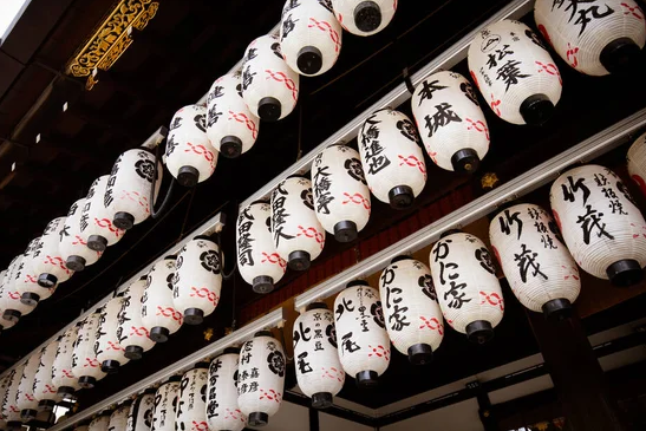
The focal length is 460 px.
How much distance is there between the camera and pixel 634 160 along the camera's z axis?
2.67 meters

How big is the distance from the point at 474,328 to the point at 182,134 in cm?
288

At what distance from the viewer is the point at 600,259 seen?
7.86 feet

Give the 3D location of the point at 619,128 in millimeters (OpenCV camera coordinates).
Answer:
(1830, -540, 2870)

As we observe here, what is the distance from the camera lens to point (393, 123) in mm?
3306

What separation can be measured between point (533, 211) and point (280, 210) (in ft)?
6.06

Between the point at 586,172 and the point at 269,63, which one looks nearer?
the point at 586,172

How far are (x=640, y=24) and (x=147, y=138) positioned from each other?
5119mm

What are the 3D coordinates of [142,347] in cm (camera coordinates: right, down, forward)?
(-182, 133, 467)

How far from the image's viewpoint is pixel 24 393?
631cm

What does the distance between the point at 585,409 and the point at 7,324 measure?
22.5ft

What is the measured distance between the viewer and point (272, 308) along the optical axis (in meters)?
5.34

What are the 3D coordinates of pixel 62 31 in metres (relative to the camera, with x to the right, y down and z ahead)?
(-2.60, -1.83, 4.60)

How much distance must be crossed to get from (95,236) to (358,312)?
283 cm

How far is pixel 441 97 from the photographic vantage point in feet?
9.98

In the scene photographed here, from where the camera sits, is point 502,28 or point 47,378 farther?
point 47,378

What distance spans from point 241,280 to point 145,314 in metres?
1.51

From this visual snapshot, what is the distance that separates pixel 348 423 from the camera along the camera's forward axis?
715cm

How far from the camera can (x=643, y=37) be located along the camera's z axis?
2.42 m

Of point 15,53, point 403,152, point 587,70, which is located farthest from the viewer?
point 15,53

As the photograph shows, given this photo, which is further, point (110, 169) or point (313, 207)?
point (110, 169)

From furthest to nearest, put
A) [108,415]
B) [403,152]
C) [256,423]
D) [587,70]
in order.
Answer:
[108,415], [256,423], [403,152], [587,70]

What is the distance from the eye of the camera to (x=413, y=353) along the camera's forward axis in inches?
116
